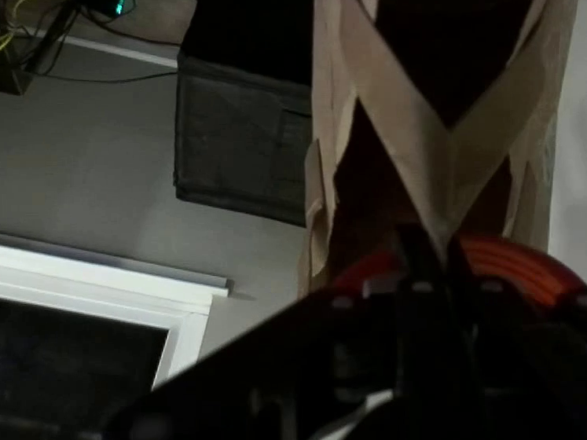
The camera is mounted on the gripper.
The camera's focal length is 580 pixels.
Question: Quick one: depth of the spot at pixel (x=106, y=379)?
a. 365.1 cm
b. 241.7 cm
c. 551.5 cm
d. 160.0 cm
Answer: d.

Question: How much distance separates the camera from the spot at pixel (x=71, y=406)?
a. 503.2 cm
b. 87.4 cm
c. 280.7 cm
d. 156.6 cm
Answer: d.

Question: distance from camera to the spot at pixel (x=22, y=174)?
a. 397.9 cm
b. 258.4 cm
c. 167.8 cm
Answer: c.

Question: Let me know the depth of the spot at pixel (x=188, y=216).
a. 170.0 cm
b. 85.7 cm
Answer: a.

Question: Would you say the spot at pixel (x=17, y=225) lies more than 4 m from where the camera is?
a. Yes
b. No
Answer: b.

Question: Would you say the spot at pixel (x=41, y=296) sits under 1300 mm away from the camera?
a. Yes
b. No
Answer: b.

